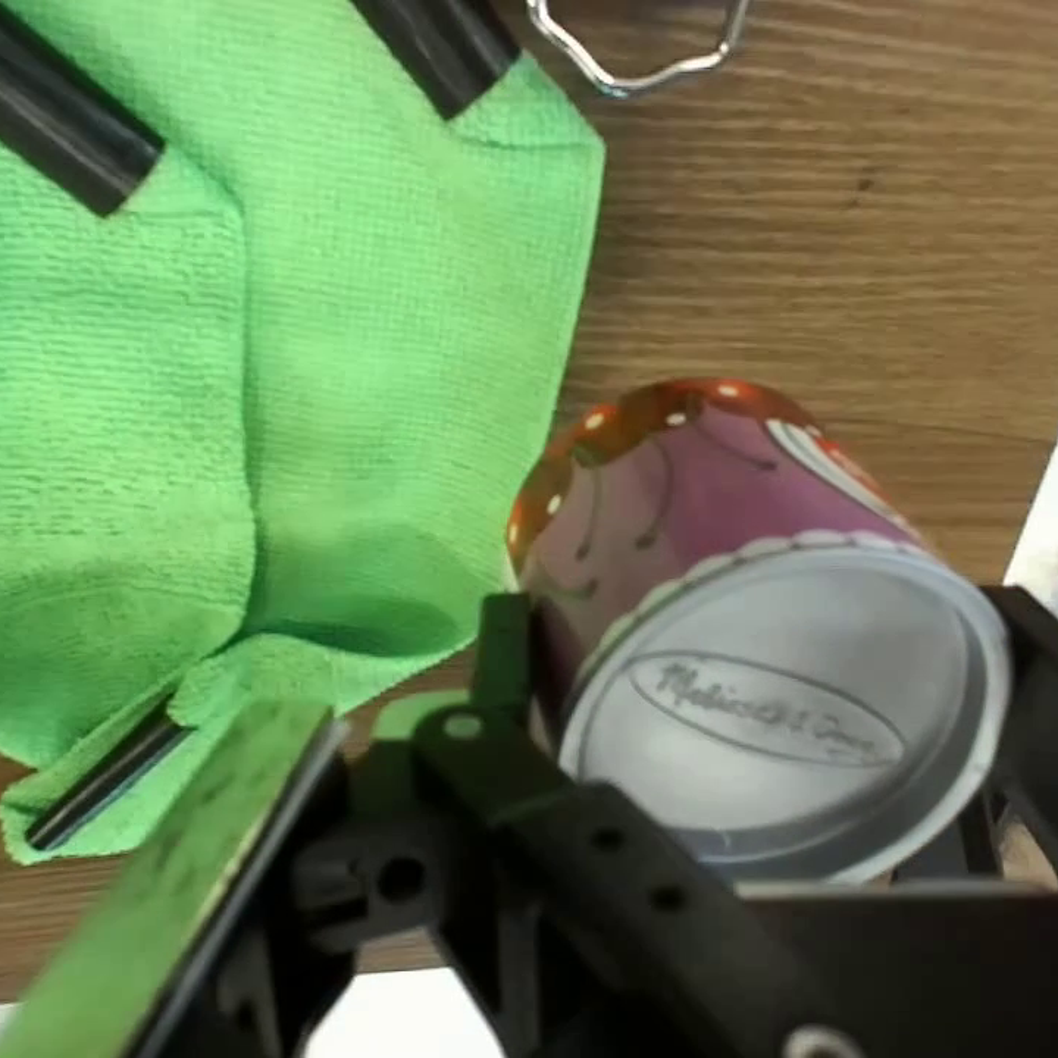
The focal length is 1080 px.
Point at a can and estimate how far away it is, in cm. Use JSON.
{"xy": [773, 659], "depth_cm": 15.5}
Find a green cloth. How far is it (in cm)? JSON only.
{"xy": [93, 460], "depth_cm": 22.2}
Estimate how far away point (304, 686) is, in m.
0.260
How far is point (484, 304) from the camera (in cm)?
22.3
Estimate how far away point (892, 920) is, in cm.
9.2
